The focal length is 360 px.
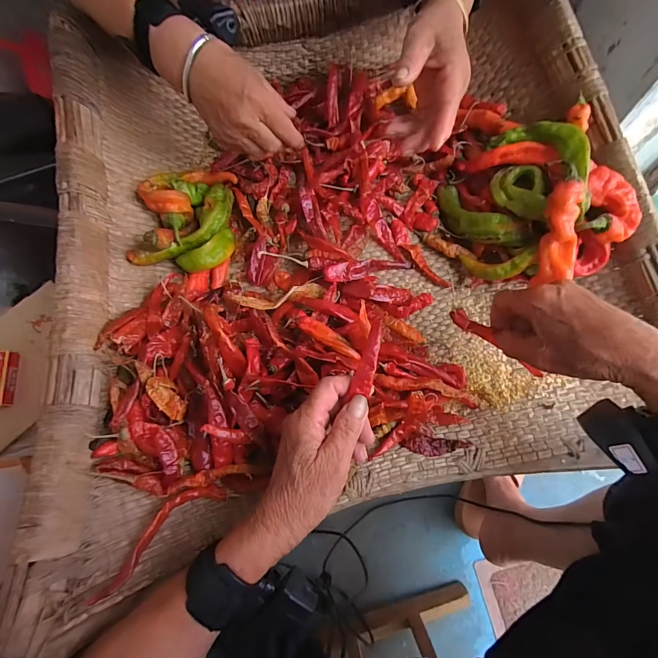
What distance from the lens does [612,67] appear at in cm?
66.3

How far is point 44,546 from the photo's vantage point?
0.26 m

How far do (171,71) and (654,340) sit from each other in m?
0.45

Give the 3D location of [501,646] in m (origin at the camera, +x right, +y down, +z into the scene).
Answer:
(0.179, 0.330, 0.370)

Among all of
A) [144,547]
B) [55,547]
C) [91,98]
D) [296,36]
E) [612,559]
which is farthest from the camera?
[296,36]

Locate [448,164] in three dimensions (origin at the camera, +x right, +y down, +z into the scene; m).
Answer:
(0.152, -0.209, 0.453)

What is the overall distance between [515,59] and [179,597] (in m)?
0.65

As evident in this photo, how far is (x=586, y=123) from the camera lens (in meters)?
0.38

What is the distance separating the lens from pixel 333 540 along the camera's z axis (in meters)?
0.68

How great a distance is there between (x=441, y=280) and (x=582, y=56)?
0.28 metres

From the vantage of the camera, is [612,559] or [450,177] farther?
[450,177]

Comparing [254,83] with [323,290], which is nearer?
[254,83]

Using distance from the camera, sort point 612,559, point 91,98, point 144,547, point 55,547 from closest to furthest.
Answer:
1. point 55,547
2. point 144,547
3. point 612,559
4. point 91,98

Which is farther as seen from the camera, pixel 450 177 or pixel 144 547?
pixel 450 177

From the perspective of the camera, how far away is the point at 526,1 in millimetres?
417

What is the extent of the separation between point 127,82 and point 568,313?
542mm

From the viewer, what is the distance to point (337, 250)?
393mm

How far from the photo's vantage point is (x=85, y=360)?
0.31 metres

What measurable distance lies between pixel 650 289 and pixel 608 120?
18.5 centimetres

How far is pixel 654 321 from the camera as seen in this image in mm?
380

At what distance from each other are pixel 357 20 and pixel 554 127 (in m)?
0.28

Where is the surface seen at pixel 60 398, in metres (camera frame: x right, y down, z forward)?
(-0.218, 0.057, 0.290)

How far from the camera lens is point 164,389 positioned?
311 mm
